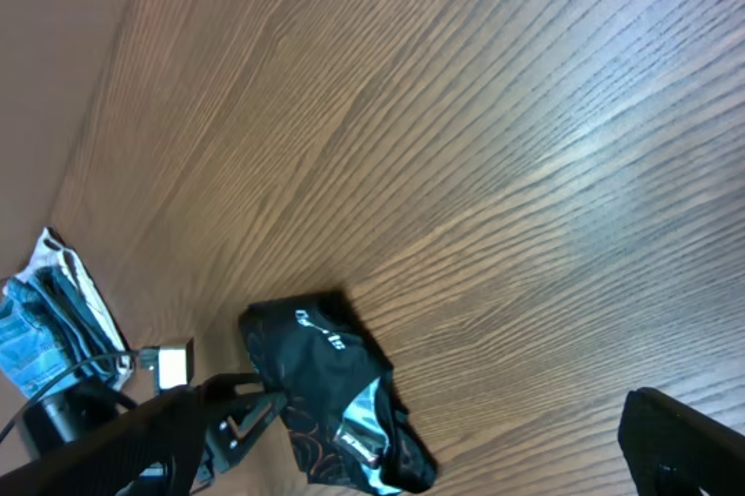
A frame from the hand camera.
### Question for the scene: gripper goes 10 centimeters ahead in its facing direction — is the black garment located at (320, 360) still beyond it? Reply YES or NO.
YES

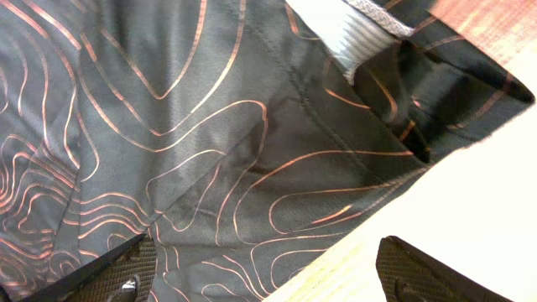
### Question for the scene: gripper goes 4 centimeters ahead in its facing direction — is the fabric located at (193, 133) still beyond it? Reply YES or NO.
YES

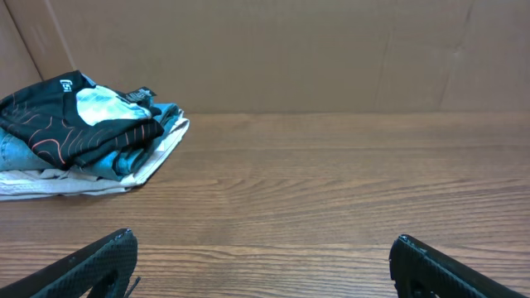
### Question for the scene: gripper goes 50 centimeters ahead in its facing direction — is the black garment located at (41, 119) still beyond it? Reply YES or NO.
NO

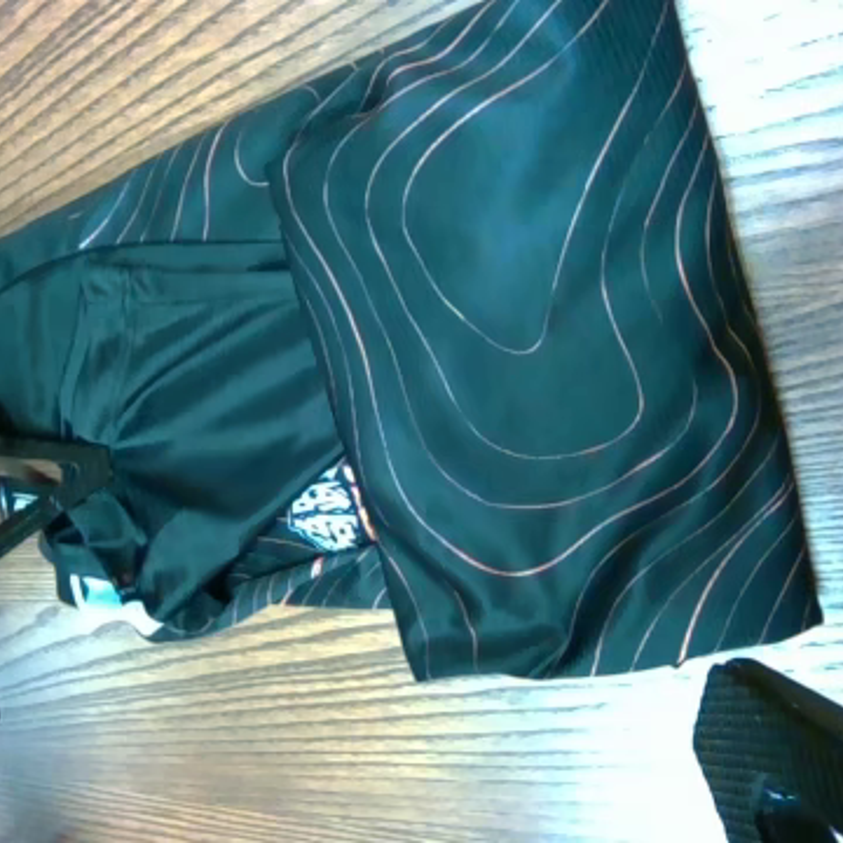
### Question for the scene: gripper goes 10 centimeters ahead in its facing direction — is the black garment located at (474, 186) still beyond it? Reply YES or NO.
YES

